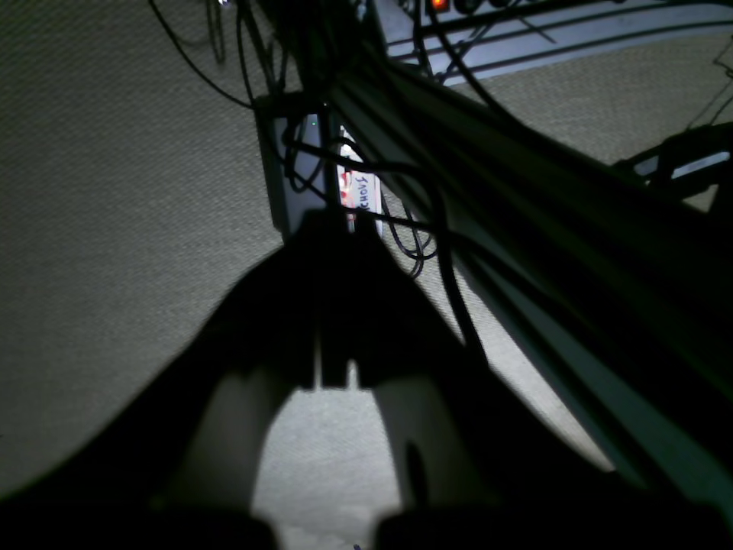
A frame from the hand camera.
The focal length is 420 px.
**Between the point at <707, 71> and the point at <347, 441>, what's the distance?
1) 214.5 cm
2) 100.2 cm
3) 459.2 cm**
2)

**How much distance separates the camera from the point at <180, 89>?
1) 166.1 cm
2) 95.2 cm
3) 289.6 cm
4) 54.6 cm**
4)

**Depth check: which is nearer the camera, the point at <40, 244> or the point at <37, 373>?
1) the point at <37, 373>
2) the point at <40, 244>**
2)

